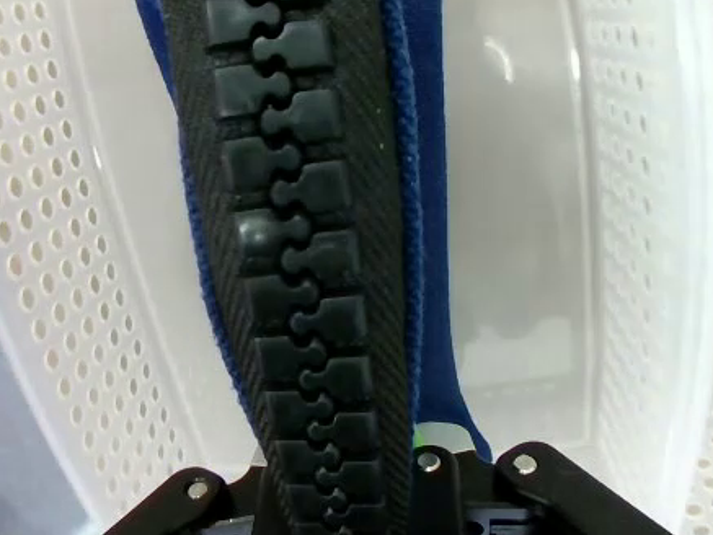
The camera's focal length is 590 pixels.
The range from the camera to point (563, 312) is 22.6 cm.
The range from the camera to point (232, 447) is 27.2 cm.
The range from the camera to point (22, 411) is 155.4 cm.
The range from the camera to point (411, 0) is 11.4 cm.
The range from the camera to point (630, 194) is 17.2 cm.
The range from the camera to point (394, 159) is 6.1 cm.
